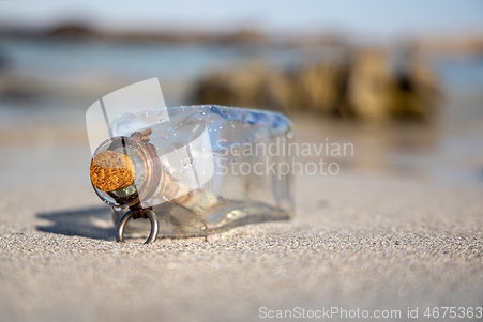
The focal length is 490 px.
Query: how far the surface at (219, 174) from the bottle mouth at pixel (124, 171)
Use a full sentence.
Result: A straight line from the surface at (219, 174) to the bottle mouth at pixel (124, 171) would be 5.1 cm long.
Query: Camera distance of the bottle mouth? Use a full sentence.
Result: The picture puts the bottle mouth at a depth of 20.7 cm.
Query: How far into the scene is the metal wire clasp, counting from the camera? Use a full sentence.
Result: The scene depth at the metal wire clasp is 23.1 cm.
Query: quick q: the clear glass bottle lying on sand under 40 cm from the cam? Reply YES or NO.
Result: YES
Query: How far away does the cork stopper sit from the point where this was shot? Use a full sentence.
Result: Seen from the camera, the cork stopper lies at a depth of 20.7 cm.
